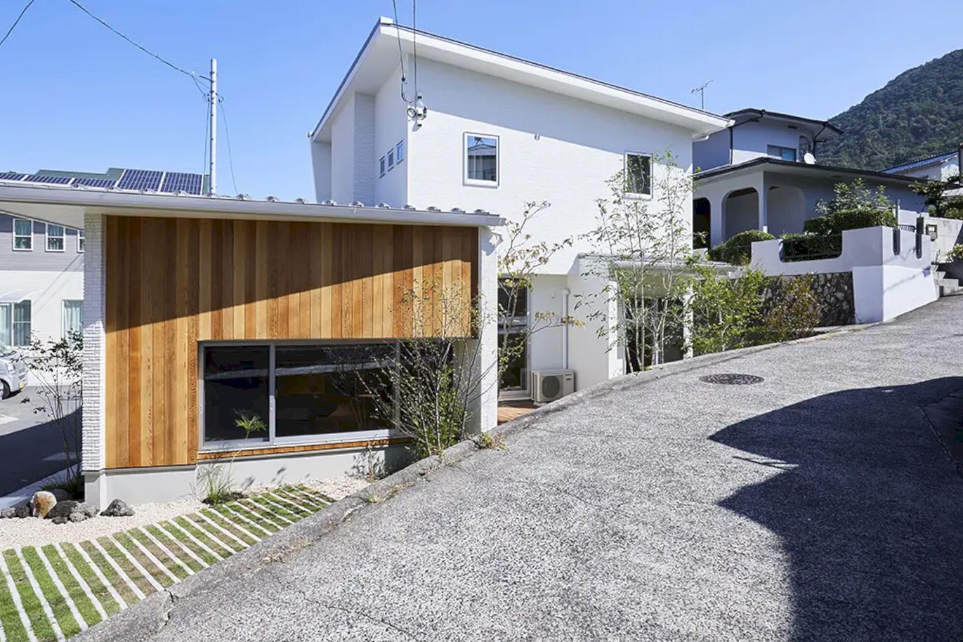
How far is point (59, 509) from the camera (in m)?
6.074
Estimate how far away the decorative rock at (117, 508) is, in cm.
618.4
